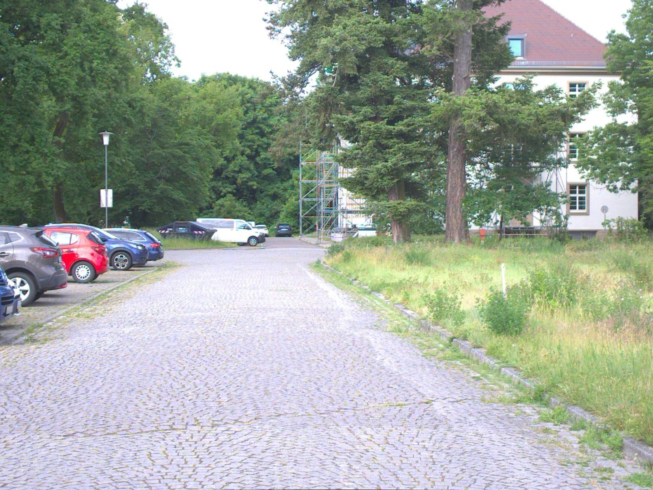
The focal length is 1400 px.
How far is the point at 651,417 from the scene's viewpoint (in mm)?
9897

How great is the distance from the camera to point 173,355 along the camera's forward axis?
16216 mm

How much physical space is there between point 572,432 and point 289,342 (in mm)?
7556

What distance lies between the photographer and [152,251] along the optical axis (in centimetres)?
4815

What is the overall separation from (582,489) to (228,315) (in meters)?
15.5

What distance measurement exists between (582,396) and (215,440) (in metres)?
3.35

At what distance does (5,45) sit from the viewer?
211 feet

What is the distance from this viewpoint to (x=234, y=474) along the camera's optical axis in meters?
8.53

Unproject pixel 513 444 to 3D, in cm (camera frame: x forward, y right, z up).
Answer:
(1004, 134, -142)

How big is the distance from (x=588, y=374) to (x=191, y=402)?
3.62 m

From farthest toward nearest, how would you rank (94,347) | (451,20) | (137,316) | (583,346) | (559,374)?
(451,20) > (137,316) > (94,347) > (583,346) > (559,374)

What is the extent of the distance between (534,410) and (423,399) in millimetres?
985

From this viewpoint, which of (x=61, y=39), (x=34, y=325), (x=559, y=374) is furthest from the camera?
(x=61, y=39)

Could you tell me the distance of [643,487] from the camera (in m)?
8.53

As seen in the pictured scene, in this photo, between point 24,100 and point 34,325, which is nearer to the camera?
point 34,325

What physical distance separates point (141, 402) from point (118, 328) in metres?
9.31

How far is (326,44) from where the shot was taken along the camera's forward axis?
60143 millimetres

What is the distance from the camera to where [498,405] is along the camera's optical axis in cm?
1232

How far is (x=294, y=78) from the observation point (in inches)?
2550

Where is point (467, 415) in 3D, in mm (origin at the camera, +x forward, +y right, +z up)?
(11505, 1161, -1390)

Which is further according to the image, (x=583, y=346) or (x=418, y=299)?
(x=418, y=299)

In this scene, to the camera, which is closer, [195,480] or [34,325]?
[195,480]

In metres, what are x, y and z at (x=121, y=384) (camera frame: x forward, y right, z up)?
(13.51, -1.98, -1.33)
